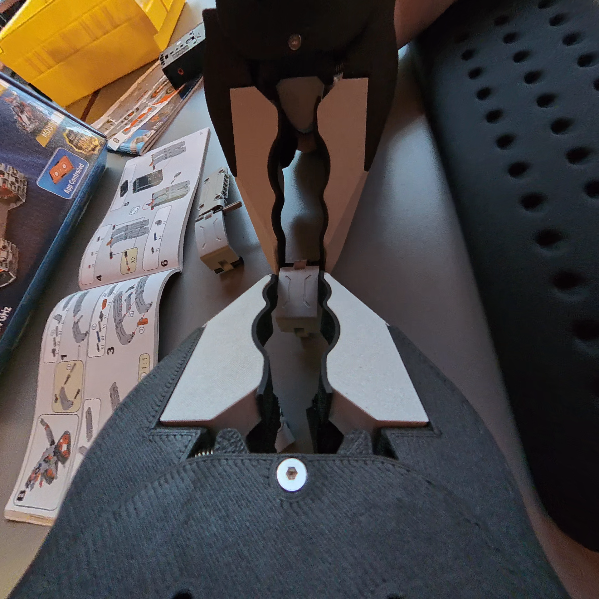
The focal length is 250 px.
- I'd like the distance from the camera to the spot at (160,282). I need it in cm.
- around 19.7 cm
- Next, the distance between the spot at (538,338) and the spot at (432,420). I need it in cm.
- around 7.8 cm
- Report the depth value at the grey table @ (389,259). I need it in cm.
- around 15.7 cm
